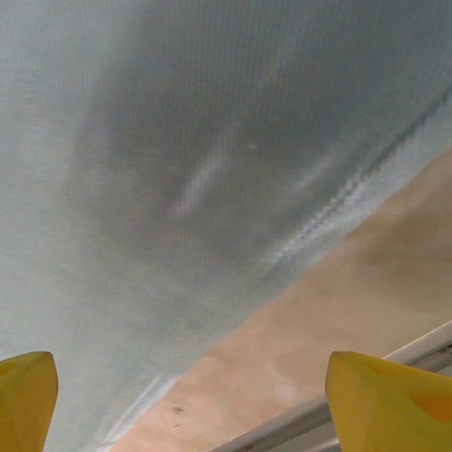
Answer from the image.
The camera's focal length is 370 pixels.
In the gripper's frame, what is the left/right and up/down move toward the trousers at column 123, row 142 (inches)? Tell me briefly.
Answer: Translate 0.7 inches to the left and 1.9 inches up.
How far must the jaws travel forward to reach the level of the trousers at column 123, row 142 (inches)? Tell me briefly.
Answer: Still 1.4 inches.
